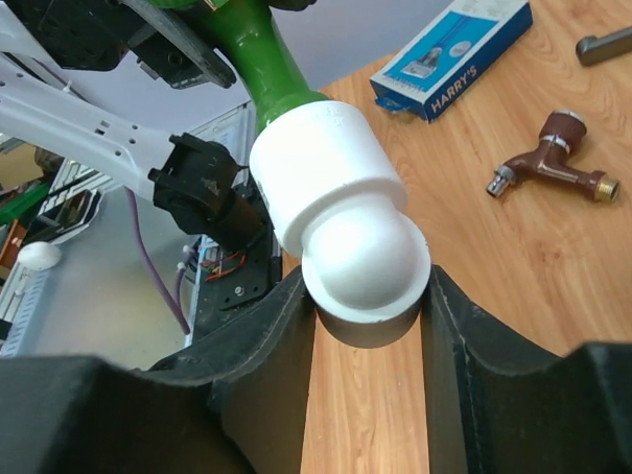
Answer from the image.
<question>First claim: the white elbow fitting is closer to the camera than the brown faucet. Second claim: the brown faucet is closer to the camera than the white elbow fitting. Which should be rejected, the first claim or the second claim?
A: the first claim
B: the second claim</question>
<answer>B</answer>
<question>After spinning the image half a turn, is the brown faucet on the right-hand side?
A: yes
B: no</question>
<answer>B</answer>
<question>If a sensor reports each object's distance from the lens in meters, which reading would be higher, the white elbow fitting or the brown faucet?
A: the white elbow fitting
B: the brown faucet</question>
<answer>B</answer>
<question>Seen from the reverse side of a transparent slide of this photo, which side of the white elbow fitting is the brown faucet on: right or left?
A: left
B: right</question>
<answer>A</answer>
